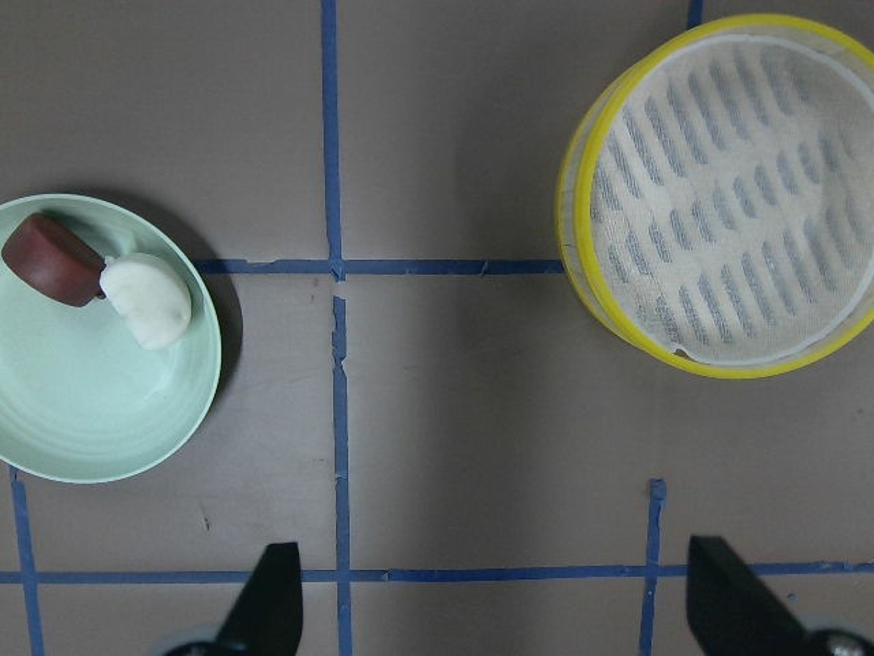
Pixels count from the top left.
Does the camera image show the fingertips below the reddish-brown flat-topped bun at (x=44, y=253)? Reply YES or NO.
YES
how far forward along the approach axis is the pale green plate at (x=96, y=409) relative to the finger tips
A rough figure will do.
roughly 12 in
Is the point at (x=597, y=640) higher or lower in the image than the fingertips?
lower
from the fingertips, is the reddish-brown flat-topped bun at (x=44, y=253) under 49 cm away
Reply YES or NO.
YES
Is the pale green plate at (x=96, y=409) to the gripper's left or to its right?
left
